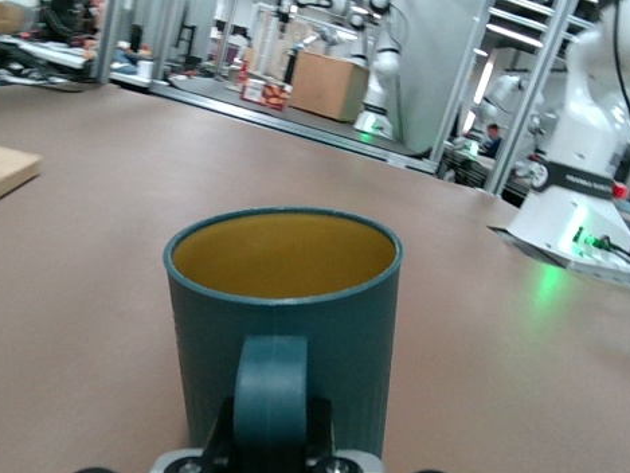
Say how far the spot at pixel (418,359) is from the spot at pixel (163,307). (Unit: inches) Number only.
6.8
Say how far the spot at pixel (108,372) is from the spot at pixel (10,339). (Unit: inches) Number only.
2.0
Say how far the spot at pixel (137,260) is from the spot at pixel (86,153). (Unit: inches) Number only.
12.4
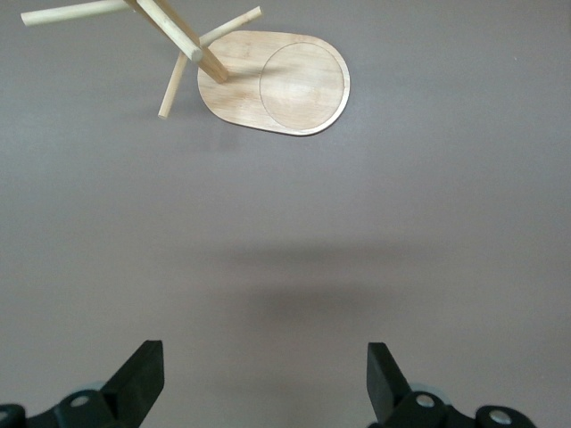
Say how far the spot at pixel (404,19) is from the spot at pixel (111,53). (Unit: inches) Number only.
16.8
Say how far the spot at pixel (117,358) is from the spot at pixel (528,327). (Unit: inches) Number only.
25.6
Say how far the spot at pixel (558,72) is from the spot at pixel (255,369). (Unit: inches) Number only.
24.1
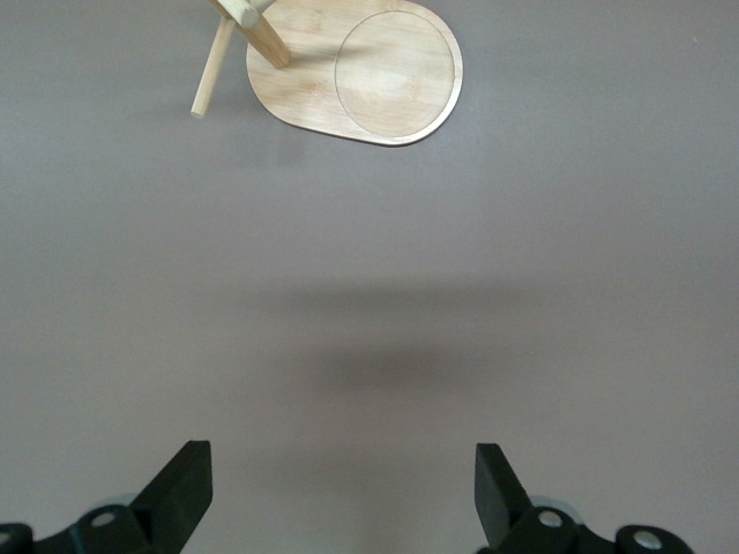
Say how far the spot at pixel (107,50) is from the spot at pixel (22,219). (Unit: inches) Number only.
8.4
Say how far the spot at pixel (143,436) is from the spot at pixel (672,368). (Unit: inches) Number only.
24.5
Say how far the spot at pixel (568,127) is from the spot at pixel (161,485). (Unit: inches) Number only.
18.4
